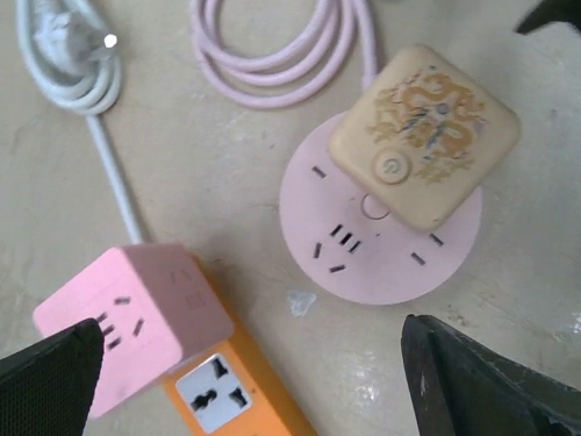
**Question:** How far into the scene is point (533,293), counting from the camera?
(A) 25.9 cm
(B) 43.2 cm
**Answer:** (A)

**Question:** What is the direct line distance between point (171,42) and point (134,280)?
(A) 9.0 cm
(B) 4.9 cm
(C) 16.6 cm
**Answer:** (C)

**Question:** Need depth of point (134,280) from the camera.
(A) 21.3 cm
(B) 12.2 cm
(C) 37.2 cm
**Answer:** (A)

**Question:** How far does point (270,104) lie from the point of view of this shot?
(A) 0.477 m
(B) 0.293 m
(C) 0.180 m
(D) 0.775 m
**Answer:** (B)

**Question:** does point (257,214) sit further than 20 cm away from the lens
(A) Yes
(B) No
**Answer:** (A)

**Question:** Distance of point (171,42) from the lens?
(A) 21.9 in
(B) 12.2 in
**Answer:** (B)

